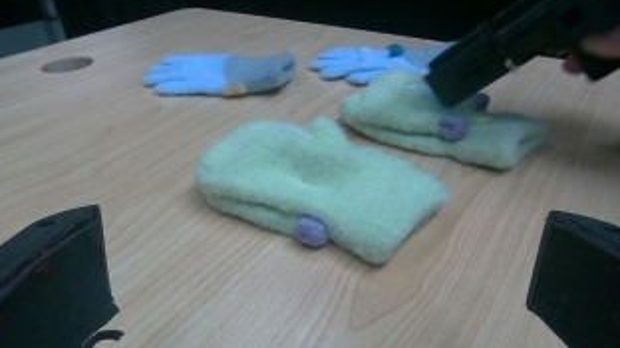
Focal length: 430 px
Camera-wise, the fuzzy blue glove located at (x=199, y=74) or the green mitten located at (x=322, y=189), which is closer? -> It's the green mitten.
